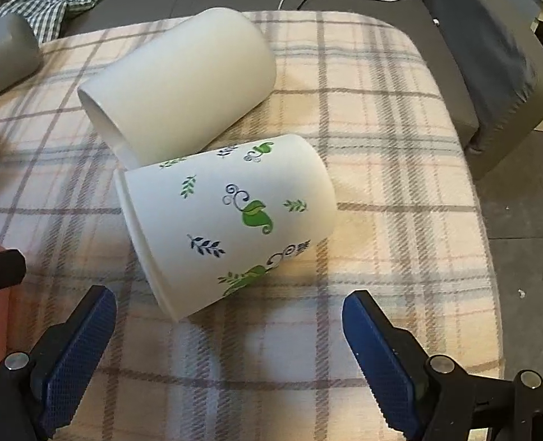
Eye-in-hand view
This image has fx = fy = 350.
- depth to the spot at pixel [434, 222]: 7.2 inches
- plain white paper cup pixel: [180, 92]
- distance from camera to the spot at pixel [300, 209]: 5.3 inches
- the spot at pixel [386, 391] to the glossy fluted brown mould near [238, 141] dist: not in this picture
